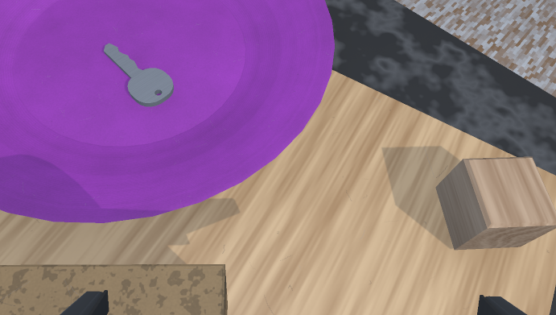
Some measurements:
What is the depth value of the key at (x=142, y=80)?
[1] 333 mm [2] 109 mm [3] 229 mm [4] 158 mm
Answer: 3
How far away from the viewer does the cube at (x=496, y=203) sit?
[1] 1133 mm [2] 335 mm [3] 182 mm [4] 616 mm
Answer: 3
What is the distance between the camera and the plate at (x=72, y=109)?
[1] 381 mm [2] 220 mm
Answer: 2
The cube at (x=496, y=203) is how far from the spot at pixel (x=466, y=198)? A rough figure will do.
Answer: 13 mm
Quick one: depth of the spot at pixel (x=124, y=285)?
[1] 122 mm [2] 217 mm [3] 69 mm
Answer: 1
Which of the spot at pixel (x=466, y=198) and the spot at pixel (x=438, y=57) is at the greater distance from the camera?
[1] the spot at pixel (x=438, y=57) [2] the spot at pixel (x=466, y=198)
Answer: 1
